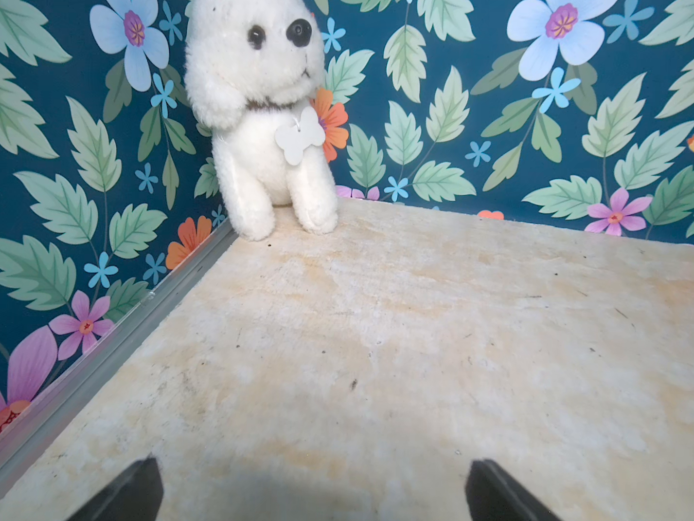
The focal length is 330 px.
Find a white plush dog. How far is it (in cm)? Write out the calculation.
Location: (266, 112)
Edges: (200, 121), (314, 110)
Size in the image = √((314 − 200)² + (121 − 110)²) = 115 px
Actual size ≈ 11.5 cm
Distance = focal length × actual size / size in the image = 330 × 11.5 / 115 = 33.0 cm
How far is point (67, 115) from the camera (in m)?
0.262
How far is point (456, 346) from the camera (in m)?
0.256
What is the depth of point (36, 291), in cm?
25.9
